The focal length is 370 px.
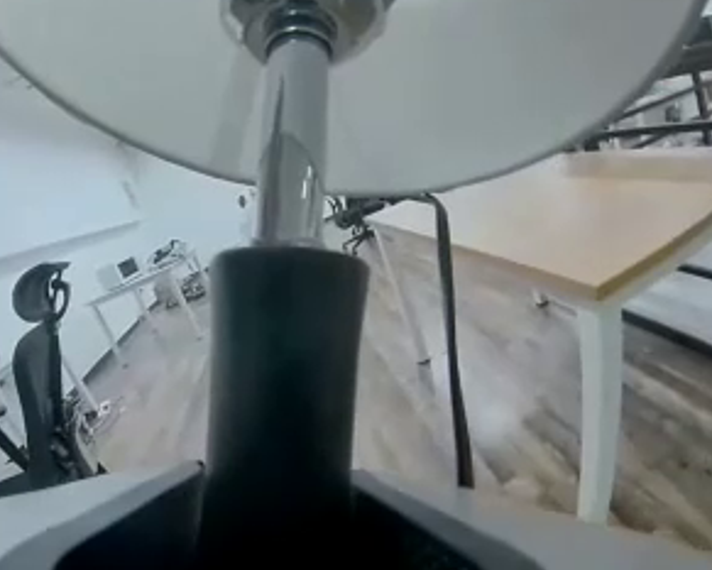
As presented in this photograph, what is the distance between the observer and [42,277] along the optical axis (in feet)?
2.607

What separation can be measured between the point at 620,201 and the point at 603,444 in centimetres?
48.5

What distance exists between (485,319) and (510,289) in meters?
0.312

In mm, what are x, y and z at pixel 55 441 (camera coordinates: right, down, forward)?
(-884, 493, 840)

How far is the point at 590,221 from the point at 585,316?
257 mm

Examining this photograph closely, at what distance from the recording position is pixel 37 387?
717 millimetres

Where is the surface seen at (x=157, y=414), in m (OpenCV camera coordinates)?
(-1.248, 0.857, 2.088)

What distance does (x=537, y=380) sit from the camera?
1385mm

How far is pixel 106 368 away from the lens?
128.27 inches

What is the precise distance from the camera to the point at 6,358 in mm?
1913

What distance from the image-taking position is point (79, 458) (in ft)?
2.853

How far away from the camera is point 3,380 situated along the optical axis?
1552 millimetres

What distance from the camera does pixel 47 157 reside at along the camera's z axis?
3.085 m

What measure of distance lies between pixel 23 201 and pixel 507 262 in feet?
12.943

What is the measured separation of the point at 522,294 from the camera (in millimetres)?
2006

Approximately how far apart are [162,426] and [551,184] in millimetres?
2243

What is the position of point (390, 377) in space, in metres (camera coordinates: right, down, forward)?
(0.168, 0.439, 1.746)

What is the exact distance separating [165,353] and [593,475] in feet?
11.117
